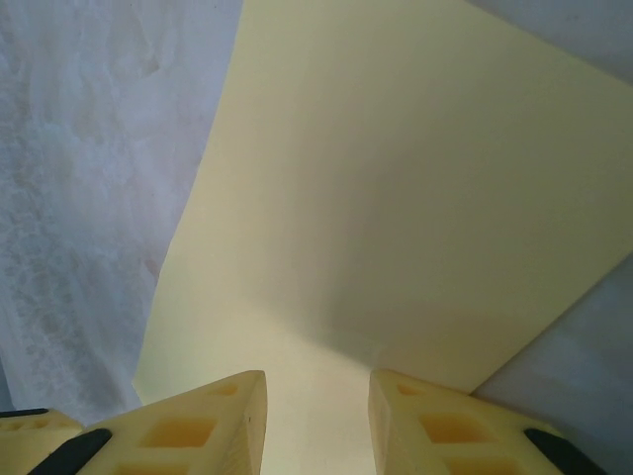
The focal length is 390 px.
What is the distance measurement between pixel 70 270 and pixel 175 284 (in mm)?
120

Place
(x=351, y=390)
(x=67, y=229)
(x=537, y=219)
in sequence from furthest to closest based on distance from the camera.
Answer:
(x=67, y=229) > (x=351, y=390) > (x=537, y=219)

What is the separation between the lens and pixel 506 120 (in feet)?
0.205

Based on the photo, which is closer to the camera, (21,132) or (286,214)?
(286,214)

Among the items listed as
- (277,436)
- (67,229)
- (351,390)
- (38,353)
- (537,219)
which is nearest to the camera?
(537,219)

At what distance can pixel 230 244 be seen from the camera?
0.118 m

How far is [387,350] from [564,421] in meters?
0.035

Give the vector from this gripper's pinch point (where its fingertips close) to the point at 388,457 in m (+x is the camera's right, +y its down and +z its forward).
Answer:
(0.013, 0.006, -0.020)

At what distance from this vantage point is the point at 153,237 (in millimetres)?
149

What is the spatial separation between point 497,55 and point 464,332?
0.049 metres

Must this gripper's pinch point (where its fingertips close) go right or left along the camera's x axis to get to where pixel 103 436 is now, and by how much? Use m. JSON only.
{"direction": "left", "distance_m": 0.035}

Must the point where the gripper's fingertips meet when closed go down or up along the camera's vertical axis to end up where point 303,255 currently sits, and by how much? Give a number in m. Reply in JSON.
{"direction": "up", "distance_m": 0.032}

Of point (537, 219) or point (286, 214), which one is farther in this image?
point (286, 214)

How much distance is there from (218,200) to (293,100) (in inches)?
1.64

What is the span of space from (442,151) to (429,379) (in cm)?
4.7

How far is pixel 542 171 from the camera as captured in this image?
6.1 centimetres

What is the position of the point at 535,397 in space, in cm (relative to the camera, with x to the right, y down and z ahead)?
(3.9, 2.8, 6.9)

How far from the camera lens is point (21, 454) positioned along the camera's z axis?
0.626ft

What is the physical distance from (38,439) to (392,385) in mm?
207

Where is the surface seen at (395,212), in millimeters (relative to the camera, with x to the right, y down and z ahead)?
(16, -6, 79)

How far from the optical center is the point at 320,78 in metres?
0.084

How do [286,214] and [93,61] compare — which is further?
[93,61]

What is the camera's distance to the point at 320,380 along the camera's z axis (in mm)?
105

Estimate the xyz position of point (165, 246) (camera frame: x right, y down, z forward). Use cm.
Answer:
(-5.6, 0.2, 14.5)

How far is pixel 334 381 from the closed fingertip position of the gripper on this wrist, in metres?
0.009

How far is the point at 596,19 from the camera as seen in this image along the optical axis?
5.3 centimetres

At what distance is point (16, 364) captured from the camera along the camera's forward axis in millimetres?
421
